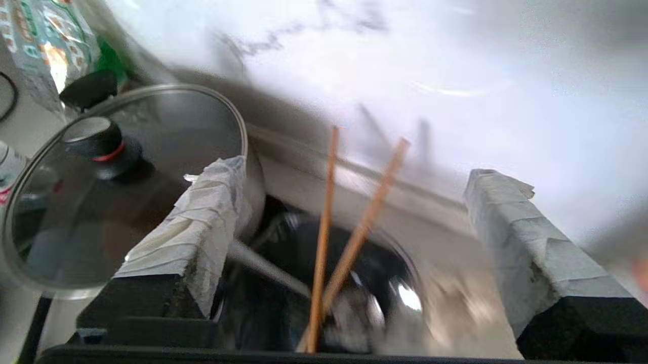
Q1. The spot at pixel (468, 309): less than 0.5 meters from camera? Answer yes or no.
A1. Yes

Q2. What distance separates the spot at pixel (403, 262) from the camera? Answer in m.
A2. 0.36 meters

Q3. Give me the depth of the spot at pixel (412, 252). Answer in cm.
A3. 38 centimeters

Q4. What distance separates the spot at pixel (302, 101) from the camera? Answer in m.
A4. 0.40 meters

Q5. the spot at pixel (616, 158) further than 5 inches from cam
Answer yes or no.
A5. Yes

